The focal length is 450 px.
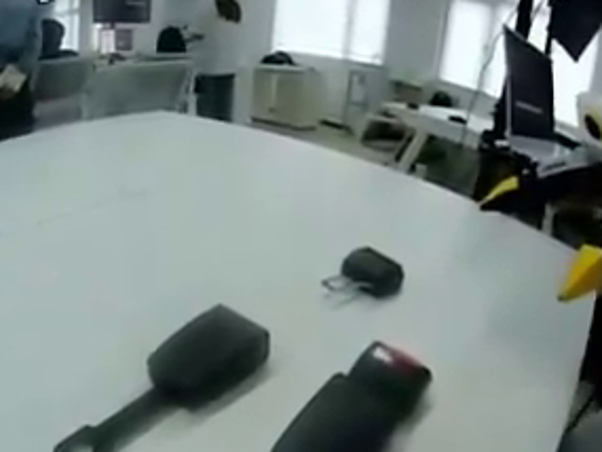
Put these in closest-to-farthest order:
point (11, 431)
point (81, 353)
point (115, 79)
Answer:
point (11, 431), point (81, 353), point (115, 79)

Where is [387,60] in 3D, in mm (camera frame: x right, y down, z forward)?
(998, -1913, 4810)

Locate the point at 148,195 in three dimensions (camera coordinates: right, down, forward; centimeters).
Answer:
(-20.3, -4.7, 58.4)

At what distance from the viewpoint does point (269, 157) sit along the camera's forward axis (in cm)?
82.7

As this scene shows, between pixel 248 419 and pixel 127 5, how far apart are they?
4.39 metres

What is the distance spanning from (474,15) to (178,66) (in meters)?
3.98

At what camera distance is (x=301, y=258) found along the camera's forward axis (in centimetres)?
46.1

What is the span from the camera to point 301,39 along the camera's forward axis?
520.8cm

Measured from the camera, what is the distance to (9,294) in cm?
33.6

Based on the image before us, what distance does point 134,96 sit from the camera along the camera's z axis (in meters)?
1.38

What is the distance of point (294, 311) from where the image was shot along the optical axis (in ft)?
1.22

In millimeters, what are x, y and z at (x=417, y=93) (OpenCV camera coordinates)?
(1283, -1495, 4717)

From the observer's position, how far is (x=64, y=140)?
86.1 centimetres

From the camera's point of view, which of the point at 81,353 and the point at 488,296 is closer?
the point at 81,353

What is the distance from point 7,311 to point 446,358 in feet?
1.22

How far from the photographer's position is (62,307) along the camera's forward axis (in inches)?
12.99

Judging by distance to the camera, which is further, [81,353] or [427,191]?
[427,191]

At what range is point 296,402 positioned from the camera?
0.27 m

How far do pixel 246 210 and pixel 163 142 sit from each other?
0.40 meters

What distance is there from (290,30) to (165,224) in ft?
17.54

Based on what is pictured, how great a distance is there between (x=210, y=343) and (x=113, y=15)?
421.2 centimetres

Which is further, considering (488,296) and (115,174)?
(115,174)

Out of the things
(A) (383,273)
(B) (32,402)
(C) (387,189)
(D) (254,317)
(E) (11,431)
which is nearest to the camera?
(E) (11,431)
